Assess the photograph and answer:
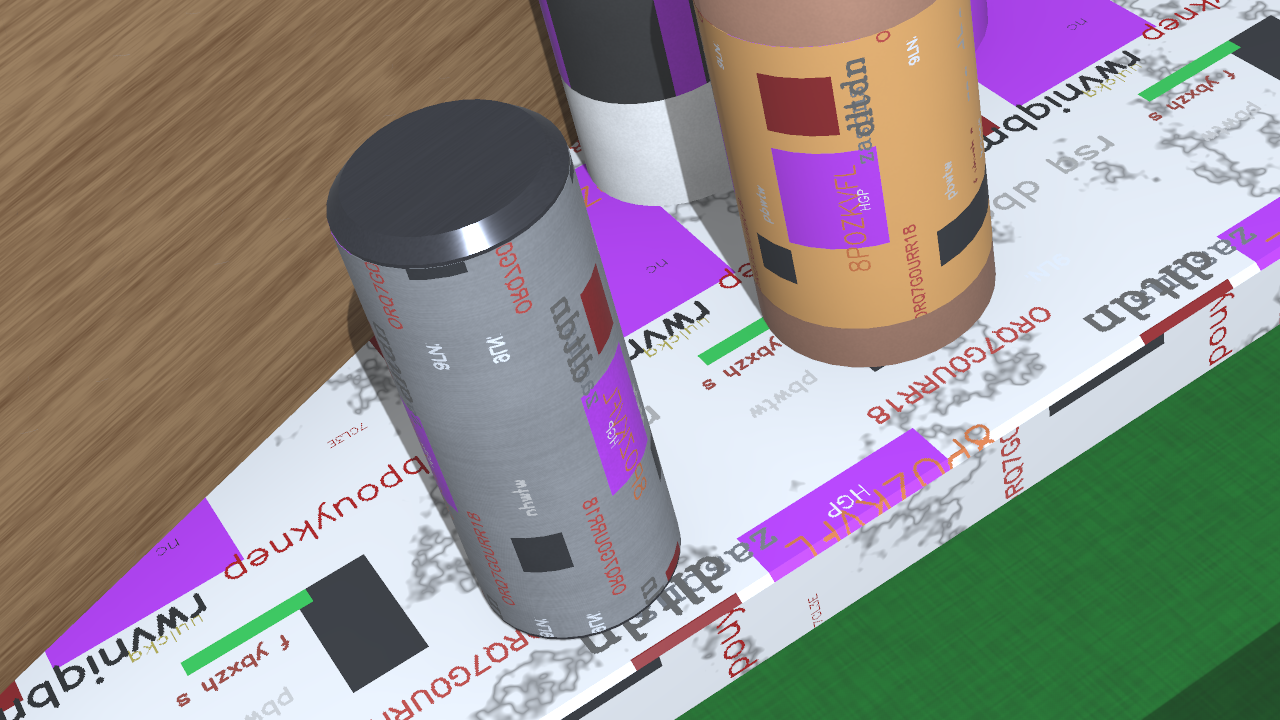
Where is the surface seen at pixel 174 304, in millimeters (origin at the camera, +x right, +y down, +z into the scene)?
(-124, -15, 496)

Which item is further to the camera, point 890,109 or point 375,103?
point 375,103

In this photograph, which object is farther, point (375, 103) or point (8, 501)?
point (375, 103)

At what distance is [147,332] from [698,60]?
0.18 m

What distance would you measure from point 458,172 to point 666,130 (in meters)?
0.18

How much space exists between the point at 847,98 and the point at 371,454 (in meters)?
0.17

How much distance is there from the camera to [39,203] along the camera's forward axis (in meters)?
0.45

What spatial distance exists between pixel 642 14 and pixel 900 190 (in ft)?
0.34

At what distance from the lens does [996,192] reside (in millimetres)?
551

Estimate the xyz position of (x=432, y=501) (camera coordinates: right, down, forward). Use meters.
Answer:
(-0.057, 0.039, 0.508)

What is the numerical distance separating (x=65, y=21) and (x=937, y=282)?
0.754 feet

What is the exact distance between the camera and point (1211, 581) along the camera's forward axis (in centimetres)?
119.9

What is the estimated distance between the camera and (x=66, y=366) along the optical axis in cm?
47.4

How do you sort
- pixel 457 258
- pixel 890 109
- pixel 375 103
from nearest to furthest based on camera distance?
pixel 457 258 → pixel 890 109 → pixel 375 103

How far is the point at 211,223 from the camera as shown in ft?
1.63

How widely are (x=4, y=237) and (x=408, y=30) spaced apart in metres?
0.14

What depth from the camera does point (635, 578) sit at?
0.45m

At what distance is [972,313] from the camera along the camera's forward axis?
511 mm

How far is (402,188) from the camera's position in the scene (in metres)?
0.39

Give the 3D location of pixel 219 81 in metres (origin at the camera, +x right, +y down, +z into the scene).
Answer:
(-0.110, -0.073, 0.484)

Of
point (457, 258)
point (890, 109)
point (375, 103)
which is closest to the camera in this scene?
point (457, 258)

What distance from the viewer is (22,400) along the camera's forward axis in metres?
0.47
